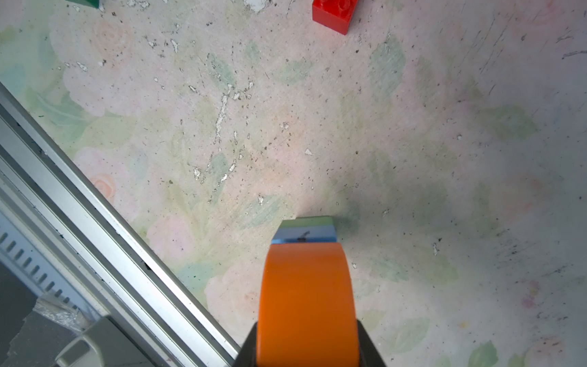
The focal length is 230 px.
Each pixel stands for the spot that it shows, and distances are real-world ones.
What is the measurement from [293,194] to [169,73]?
15.6cm

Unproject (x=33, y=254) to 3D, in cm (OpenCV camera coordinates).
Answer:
(-27.6, 7.1, 25.2)

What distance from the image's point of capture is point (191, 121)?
8.92 inches

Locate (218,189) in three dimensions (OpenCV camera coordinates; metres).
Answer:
(-0.073, 0.007, 0.230)

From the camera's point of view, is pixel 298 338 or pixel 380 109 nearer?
pixel 298 338

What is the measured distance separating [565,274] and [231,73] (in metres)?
0.366

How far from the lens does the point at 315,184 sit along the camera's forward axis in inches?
8.72

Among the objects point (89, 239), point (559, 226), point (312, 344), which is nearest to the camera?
point (312, 344)

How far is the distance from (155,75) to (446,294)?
343 mm

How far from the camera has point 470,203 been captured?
212 mm

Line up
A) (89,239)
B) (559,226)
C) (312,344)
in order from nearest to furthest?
(312,344)
(559,226)
(89,239)

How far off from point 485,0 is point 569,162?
0.154m

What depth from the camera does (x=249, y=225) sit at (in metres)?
0.230

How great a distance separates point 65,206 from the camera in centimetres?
24.5

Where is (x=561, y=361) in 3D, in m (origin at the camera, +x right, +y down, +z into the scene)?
(0.275, 0.169, 0.216)

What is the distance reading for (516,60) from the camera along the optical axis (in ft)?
0.658

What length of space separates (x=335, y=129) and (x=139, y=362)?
0.304 meters

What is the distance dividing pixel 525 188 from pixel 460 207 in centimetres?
6.0

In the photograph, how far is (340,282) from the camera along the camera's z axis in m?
0.079

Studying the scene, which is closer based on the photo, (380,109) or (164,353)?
(380,109)

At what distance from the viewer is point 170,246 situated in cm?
23.9

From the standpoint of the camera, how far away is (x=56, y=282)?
255mm

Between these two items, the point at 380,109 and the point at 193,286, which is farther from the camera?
the point at 193,286
